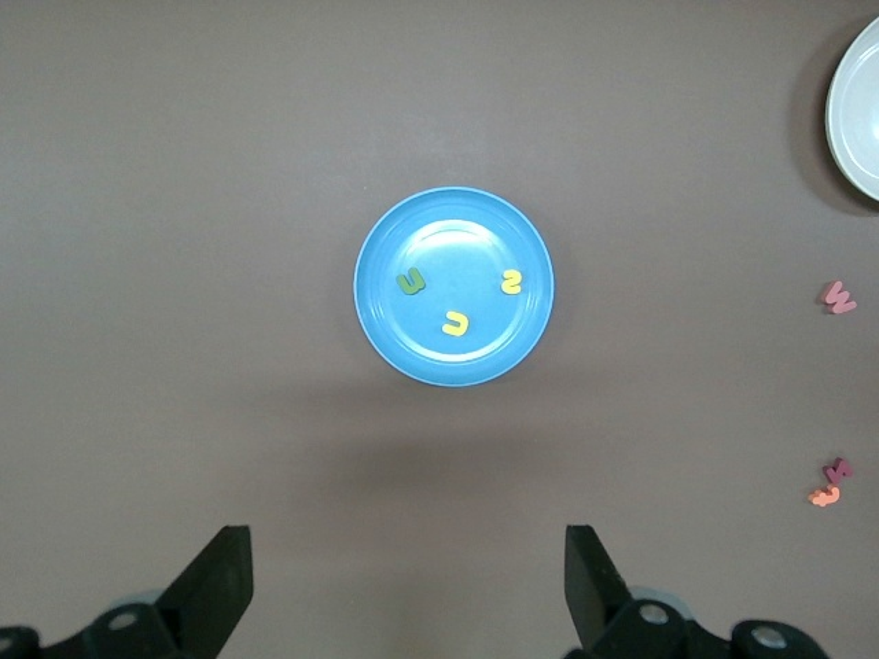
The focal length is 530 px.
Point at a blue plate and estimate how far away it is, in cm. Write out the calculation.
Location: (453, 273)
Opposite edges: (453, 187), (453, 386)
Span in pixels = 386 - 187 = 199 px
True span: about 19.8 cm
Distance from the camera = focal length * true span / span in pixels = 530 * 19.8 / 199 = 52.7 cm
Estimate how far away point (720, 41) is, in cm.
52.0
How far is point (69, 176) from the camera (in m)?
0.526
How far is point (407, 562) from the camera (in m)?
0.591
